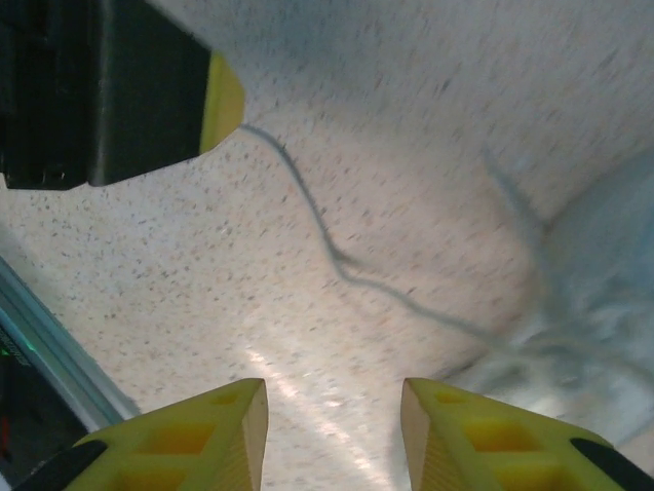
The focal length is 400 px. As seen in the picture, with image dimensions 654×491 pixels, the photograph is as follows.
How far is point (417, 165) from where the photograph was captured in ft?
0.796

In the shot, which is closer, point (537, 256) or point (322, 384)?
point (537, 256)

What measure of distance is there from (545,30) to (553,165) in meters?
0.079

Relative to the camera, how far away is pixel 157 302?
0.283 metres

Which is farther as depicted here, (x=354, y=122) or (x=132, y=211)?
(x=132, y=211)

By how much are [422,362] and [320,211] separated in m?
0.110

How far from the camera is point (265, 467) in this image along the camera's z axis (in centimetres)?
25.5

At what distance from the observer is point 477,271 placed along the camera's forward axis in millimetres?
230

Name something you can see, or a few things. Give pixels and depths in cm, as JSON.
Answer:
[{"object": "blurred shoe", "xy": [604, 328], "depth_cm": 16.7}]

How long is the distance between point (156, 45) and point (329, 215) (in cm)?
15.1

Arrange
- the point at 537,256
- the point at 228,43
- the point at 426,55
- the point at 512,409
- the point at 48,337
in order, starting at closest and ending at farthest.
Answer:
the point at 512,409 < the point at 537,256 < the point at 426,55 < the point at 228,43 < the point at 48,337

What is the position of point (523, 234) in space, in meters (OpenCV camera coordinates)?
(0.110, -0.006, 0.225)

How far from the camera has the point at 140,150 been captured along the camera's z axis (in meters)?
0.127

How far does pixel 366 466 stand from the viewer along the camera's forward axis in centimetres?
23.9

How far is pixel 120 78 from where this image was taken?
0.116 meters

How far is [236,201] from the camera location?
272mm

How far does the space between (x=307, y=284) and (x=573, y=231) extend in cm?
15.0

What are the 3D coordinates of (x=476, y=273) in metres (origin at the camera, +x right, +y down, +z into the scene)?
(0.086, 0.016, 0.230)
